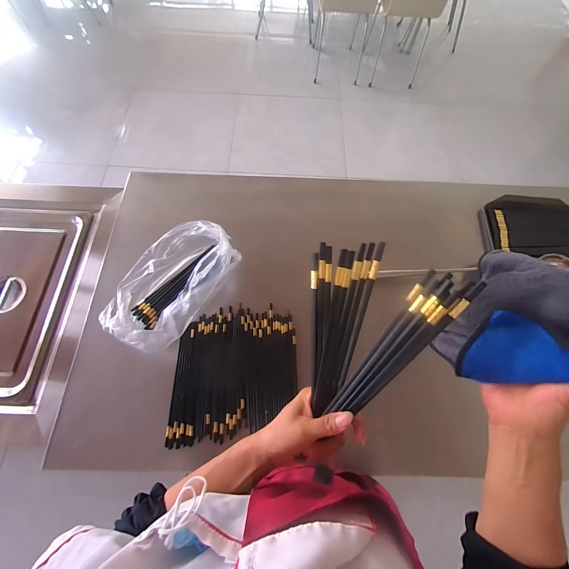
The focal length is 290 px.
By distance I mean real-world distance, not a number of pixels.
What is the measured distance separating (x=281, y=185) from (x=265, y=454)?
0.698 meters

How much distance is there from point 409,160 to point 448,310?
220.1 centimetres

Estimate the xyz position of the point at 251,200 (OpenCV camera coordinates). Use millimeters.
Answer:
(-93, -238, 825)

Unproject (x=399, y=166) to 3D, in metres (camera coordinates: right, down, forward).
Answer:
(0.832, -0.862, 2.137)

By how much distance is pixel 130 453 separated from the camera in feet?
2.115

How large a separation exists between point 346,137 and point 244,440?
6.866 feet

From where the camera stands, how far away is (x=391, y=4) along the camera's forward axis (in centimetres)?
199.5

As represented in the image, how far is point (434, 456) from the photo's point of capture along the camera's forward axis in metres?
0.835

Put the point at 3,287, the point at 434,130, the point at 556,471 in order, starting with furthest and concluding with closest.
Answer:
the point at 434,130, the point at 3,287, the point at 556,471

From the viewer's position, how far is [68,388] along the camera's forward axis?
25.80 inches

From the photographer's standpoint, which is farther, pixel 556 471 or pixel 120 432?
pixel 120 432

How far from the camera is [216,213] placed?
0.816 m

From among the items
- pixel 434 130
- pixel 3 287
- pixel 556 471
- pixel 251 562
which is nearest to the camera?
pixel 251 562

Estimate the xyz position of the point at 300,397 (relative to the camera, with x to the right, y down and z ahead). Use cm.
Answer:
(2.0, 14.2, 37.1)

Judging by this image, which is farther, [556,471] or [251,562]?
[556,471]

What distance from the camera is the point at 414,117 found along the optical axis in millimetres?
2169

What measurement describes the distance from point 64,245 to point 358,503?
921 mm

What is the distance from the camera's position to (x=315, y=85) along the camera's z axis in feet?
7.576

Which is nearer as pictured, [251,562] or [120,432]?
[251,562]

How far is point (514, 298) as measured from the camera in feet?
1.029

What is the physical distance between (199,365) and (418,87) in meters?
2.569

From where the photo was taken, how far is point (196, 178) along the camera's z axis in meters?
0.862

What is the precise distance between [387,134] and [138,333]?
2.285 metres
